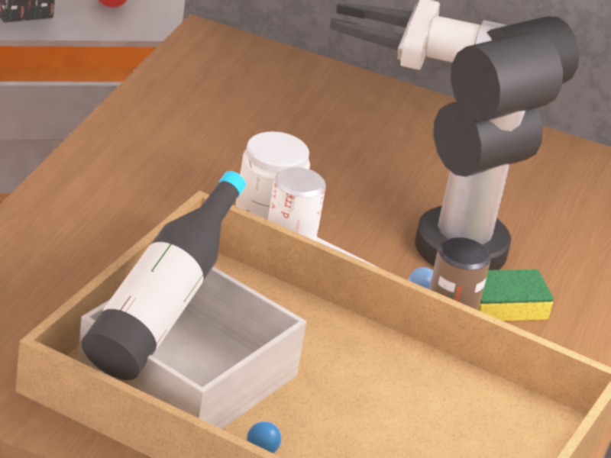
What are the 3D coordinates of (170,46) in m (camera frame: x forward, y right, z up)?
(2.994, -0.205, 0.278)

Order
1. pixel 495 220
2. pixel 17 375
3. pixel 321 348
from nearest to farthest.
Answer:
pixel 17 375
pixel 321 348
pixel 495 220

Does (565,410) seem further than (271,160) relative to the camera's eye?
No

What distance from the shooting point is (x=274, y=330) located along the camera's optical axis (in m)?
2.363

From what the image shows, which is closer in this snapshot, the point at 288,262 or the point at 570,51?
the point at 288,262

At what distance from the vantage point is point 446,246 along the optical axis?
96.05 inches

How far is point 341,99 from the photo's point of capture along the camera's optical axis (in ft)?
9.633

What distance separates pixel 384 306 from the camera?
8.108 feet

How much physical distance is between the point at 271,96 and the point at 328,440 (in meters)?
0.771

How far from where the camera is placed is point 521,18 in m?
2.883

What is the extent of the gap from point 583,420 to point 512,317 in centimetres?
20.1

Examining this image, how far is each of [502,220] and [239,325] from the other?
19.76 inches

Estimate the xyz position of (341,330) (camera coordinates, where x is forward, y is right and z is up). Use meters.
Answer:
(2.464, 0.044, -0.128)

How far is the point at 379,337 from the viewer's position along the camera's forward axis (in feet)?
8.088

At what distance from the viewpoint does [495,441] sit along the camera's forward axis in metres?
2.330

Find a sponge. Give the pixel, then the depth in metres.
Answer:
(516, 295), 2.525 metres

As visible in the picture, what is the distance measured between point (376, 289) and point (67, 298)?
385mm

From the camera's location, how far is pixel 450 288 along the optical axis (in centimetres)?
243.3
